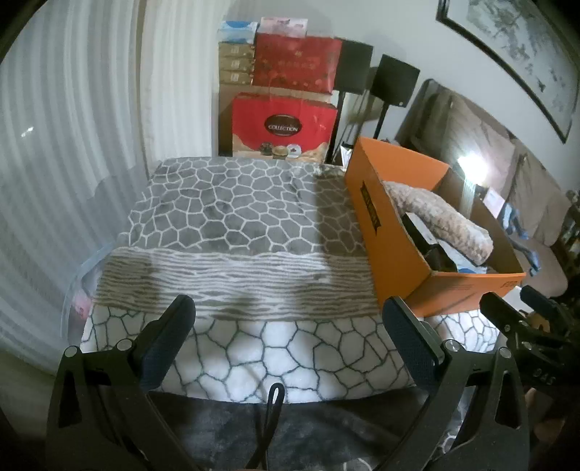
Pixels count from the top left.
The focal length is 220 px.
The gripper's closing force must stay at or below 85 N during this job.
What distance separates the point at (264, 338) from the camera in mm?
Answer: It's about 203 millimeters away.
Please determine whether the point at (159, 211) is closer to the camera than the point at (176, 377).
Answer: Nope.
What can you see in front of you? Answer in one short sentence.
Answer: I can see a patterned blanket, an open box with things in it, red packages, two black speakers on stands, a sofa, a curtain and a framed picture.
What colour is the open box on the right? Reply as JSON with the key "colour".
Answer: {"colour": "orange"}
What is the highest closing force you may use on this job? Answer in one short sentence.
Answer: The highest closing force I may use is 85 N.
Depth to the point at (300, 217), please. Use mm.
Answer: The depth is 333 millimeters.
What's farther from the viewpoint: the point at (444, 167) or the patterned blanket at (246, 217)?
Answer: The point at (444, 167), it's more distant.
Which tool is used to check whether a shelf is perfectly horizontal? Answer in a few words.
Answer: A spirit level.
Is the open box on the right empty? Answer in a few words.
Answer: No, it holds things.
